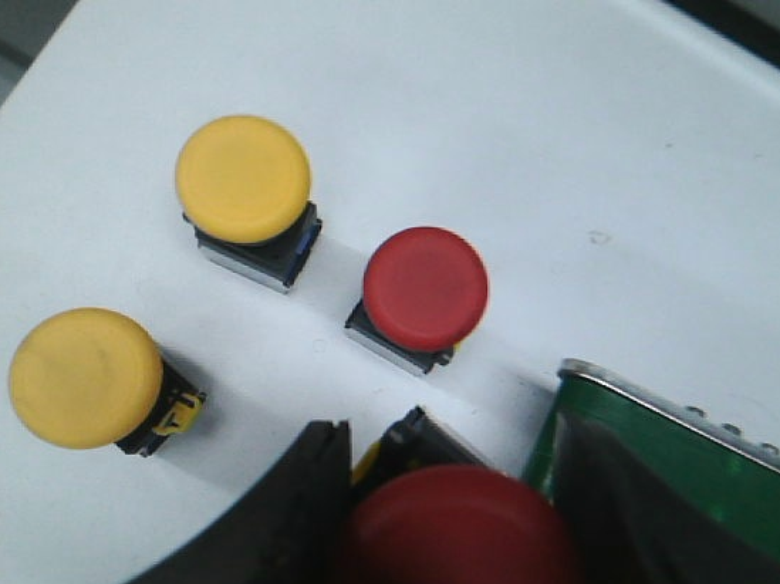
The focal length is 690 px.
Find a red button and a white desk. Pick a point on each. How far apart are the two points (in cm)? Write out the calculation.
Red button: pixel (458, 577), depth: about 9.7 cm
White desk: pixel (591, 141), depth: about 31.2 cm
Offset in the image plane: about 12.8 cm
Depth offset = 31.2 - 9.7 = 21.5 cm
Straight-line distance = sqrt(offset in the image plane^2 + depth offset^2) = sqrt(12.8^2 + 21.5^2) = 25.0 cm
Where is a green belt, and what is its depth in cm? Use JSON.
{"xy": [694, 475], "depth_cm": 21.7}
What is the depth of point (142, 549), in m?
0.25
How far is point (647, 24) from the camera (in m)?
0.33
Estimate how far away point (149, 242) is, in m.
0.27
